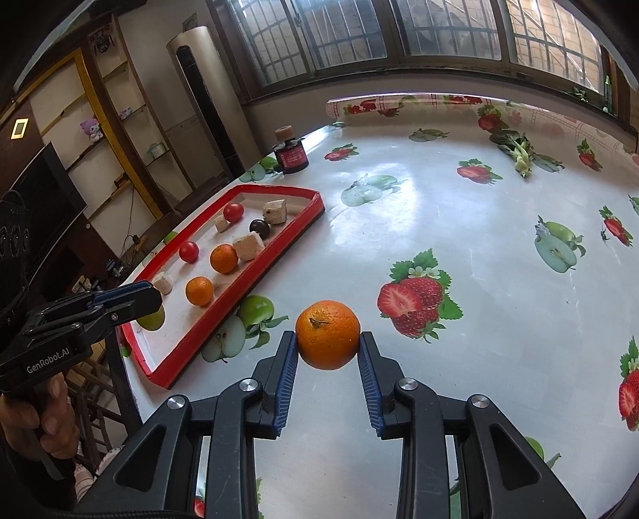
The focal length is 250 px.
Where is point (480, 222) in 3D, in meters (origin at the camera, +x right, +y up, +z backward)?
(0.177, 0.060, -0.237)

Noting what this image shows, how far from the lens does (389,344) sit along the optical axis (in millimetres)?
182

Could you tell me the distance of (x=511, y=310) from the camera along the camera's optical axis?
0.16m

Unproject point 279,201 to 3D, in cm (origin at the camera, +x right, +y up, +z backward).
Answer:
(-6.1, 9.6, -30.8)

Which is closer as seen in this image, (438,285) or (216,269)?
(438,285)

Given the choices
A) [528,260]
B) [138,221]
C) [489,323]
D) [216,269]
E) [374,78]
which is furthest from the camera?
[138,221]

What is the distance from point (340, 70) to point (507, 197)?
5.174 ft

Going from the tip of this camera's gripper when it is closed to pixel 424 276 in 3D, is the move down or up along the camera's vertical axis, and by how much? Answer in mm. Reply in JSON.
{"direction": "up", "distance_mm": 35}

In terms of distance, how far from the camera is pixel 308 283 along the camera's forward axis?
248 mm

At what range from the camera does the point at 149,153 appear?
1448mm

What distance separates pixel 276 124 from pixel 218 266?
6.351 feet

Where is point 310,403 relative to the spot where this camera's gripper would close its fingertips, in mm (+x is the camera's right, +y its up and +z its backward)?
(-12, -60, -38)

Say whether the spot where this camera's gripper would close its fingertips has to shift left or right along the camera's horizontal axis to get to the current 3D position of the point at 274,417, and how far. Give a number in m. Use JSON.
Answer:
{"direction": "left", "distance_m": 0.017}

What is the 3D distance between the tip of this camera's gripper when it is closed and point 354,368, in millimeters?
63

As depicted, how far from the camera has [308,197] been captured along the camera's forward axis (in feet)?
1.07

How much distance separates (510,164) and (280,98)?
179.2 centimetres

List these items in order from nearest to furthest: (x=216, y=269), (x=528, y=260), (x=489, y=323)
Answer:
(x=489, y=323), (x=528, y=260), (x=216, y=269)

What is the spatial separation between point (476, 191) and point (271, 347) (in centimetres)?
31.4

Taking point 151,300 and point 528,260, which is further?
point 528,260

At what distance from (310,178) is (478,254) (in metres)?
0.31

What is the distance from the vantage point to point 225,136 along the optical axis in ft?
5.28

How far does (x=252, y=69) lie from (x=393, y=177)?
2.15 meters

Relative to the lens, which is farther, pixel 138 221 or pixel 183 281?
pixel 138 221

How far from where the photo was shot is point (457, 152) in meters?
0.36

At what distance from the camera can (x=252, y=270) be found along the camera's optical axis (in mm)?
248

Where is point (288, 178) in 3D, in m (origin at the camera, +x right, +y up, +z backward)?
(-0.071, 0.184, -0.441)

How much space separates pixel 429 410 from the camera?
0.06m
